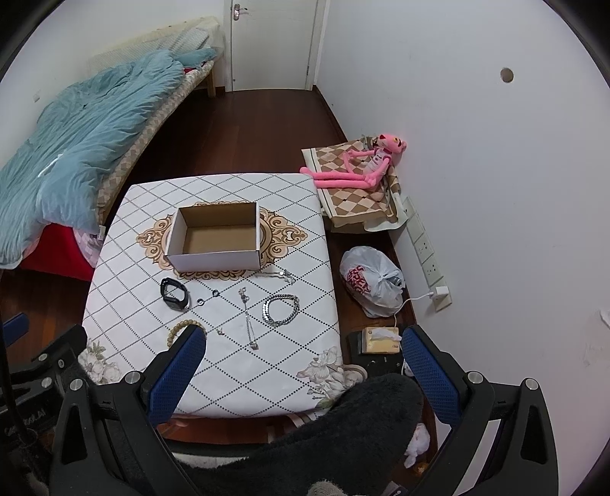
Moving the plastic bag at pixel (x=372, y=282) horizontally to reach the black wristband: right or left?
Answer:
Left.
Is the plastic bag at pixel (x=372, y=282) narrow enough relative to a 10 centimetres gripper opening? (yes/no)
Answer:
No.
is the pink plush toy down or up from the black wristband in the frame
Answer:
Up.
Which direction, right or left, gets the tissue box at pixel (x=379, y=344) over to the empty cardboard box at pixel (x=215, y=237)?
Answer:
Left.
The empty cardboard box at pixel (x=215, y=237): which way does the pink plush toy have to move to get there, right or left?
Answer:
Left.
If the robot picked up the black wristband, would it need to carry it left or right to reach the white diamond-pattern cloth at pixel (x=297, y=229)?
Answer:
Right.
